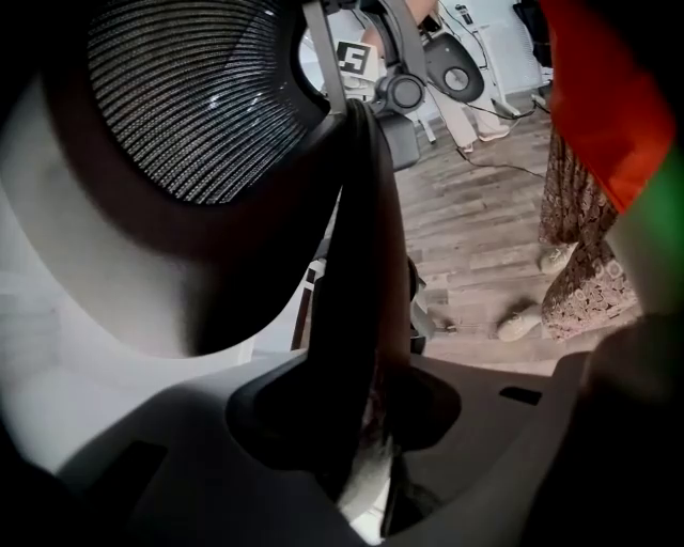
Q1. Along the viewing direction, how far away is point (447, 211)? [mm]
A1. 1008 mm, roughly.

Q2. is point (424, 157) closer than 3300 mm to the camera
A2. yes

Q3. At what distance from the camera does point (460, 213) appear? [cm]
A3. 93.7 cm from the camera.

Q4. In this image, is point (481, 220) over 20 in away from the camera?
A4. yes

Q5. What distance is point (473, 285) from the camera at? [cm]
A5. About 75.7 cm from the camera.

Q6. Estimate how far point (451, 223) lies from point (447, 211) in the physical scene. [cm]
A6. Around 12.2 cm, point to point.

